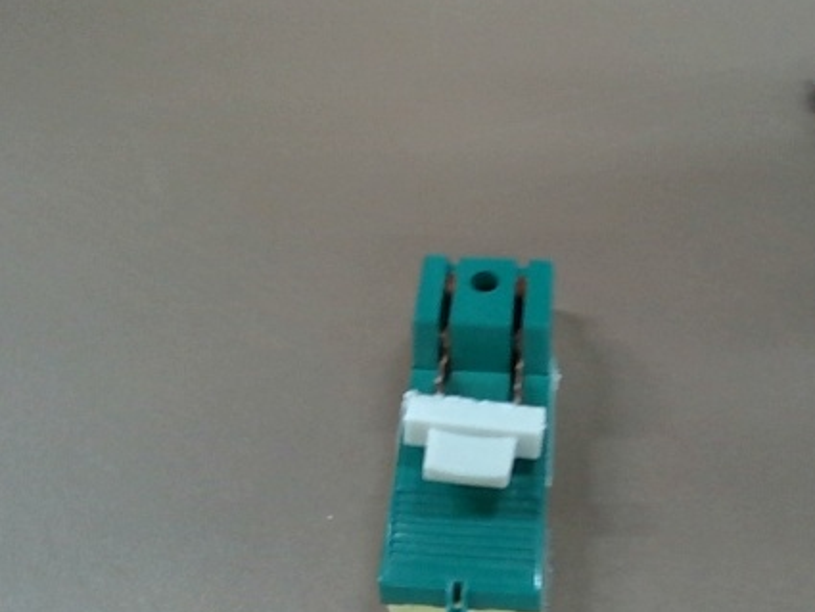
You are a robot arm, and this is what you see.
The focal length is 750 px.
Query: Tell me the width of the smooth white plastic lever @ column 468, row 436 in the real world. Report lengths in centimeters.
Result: Roughly 2.3 cm.
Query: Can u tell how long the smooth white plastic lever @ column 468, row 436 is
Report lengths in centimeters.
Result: Roughly 3.8 cm.
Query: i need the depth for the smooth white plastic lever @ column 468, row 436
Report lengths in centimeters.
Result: Roughly 19.5 cm.
